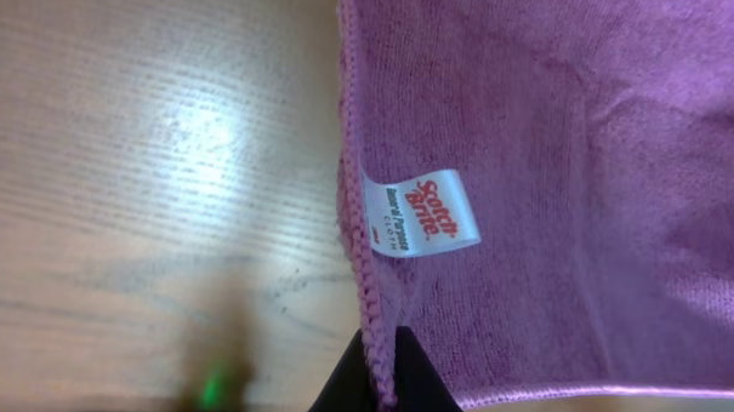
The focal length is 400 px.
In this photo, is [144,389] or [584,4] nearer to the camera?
[584,4]

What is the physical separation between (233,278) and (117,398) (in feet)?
0.546

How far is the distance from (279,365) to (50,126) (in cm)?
22.5

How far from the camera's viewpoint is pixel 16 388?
304 millimetres

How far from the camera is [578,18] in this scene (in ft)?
0.593

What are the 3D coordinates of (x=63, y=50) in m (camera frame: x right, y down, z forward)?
(-0.140, -0.072, 0.184)

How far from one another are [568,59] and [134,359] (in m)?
0.351

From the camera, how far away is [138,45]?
0.607 feet

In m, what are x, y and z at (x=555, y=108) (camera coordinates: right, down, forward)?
(0.094, -0.049, 0.193)

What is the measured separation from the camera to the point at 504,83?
184 mm

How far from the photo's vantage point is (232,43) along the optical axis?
188 mm

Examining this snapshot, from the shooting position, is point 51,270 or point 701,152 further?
point 51,270

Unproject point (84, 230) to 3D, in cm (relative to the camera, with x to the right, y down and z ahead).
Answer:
(-16.7, 1.5, 23.6)

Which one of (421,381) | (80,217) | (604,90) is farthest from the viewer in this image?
(80,217)

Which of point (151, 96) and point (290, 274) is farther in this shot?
point (290, 274)

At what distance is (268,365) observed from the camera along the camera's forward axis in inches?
12.55

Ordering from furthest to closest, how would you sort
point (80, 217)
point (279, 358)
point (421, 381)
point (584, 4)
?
1. point (279, 358)
2. point (80, 217)
3. point (584, 4)
4. point (421, 381)

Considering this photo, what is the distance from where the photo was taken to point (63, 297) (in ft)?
0.859

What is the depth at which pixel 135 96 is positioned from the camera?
197mm

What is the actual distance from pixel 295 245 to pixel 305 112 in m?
0.090

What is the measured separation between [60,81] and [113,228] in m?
0.086

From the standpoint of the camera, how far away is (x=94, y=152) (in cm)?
21.1
